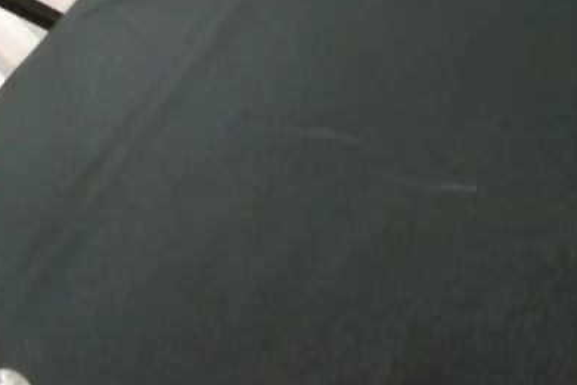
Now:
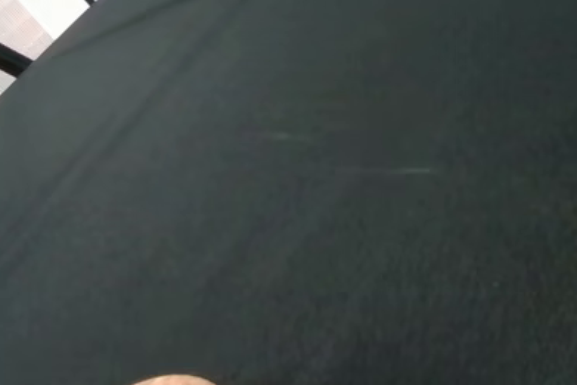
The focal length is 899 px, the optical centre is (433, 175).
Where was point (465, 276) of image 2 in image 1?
[510, 303]
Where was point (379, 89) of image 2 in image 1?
[417, 92]
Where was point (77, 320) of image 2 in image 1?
[142, 313]
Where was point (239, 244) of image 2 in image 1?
[292, 247]
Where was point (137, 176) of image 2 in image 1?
[184, 163]
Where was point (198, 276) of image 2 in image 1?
[255, 278]
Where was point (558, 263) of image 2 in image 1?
out of view
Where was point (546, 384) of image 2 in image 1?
out of view
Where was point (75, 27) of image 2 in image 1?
out of view
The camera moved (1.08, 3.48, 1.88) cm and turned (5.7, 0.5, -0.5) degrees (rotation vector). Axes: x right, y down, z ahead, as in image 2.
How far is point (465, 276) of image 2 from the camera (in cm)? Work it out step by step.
Same point in image 1: (510, 303)
Lens distortion: small
Corrected for the turn = (510, 303) rotated by (-5.7, -0.5, 0.5) degrees = (502, 396)
Disparity in y = 396 - 276 = 120 px
Pixels from centre = 396 - 175 = 221 px
Depth = (focal length · move down - pixels from centre · move ahead) / disparity = (899 · 3.48 - 221 · 1.88) / 120 = (3128.52 - 415.48) / 120 = 2713.04 / 120 = 22.6 cm
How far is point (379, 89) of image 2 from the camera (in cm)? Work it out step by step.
Same point in image 1: (417, 92)
Lens distortion: small
Corrected for the turn = (417, 92) rotated by (-5.7, -0.5, 0.5) degrees = (410, 181)
Disparity in y = 181 - 89 = 92 px
Pixels from centre = 181 - 175 = 6 px
Depth = (focal length · move down - pixels from centre · move ahead) / disparity = (899 · 3.48 - 6 · 1.88) / 92 = (3128.52 - 11.28) / 92 = 3117.24 / 92 = 33.9 cm
